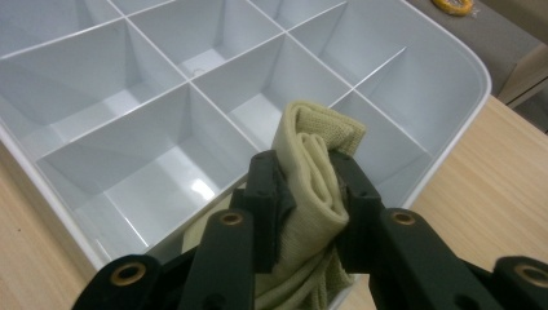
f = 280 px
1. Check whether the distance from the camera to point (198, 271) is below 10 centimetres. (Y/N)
Y
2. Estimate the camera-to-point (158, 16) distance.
18.4 centimetres
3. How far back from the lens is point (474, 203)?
23.1 centimetres
